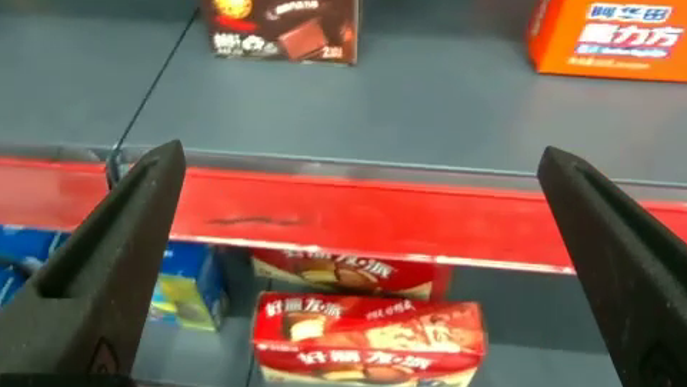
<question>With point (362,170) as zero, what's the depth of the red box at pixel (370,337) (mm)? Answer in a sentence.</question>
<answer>Subtracting the depth of point (362,170) from that of the red box at pixel (370,337) gives 260 millimetres.</answer>
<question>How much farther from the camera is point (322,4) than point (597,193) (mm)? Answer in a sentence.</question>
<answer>The offset in depth of point (322,4) relative to point (597,193) is 155 millimetres.</answer>
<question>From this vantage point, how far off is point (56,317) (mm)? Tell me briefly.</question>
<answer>In camera coordinates, point (56,317) has a depth of 72 millimetres.</answer>
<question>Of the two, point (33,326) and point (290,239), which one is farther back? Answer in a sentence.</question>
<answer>Of point (33,326) and point (290,239), the one with the larger depth is point (290,239).</answer>
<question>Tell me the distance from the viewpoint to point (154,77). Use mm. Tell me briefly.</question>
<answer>Point (154,77) has a depth from the camera of 278 millimetres.</answer>
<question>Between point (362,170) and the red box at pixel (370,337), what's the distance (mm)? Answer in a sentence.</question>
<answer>The segment joining point (362,170) and the red box at pixel (370,337) has a length of 303 millimetres.</answer>
